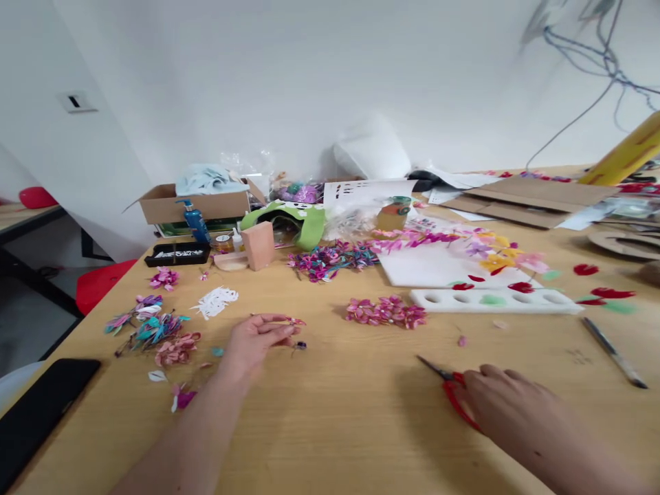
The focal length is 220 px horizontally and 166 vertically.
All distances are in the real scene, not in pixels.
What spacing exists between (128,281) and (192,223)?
0.26 metres

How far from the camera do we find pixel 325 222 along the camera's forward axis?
0.61m

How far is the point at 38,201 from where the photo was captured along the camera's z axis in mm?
721

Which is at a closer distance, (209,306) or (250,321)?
(250,321)

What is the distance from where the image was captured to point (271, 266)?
0.54 metres

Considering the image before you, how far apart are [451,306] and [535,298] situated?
0.16 meters

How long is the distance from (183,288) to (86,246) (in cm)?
129.6

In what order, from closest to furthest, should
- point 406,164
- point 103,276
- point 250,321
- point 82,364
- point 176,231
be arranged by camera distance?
1. point 250,321
2. point 82,364
3. point 176,231
4. point 103,276
5. point 406,164

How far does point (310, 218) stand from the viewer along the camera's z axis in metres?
0.60

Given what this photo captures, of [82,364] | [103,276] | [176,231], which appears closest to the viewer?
[82,364]

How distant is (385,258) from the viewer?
1.949 feet

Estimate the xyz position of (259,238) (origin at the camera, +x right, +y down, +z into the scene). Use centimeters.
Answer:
(-15.5, -2.6, 45.6)

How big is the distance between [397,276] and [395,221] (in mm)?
240

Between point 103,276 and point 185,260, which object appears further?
point 103,276

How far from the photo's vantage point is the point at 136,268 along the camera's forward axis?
0.48 metres

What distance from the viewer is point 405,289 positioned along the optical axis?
51.8cm

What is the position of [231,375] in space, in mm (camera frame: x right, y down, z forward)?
(-116, 204, 237)

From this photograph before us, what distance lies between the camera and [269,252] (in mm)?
525

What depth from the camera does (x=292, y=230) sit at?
68.6 centimetres

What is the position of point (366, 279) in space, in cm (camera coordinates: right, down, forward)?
(7.6, 9.8, 53.7)

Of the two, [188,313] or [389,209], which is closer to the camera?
[188,313]

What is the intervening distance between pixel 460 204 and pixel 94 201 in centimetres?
167.3

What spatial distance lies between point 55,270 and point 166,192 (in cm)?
198.6
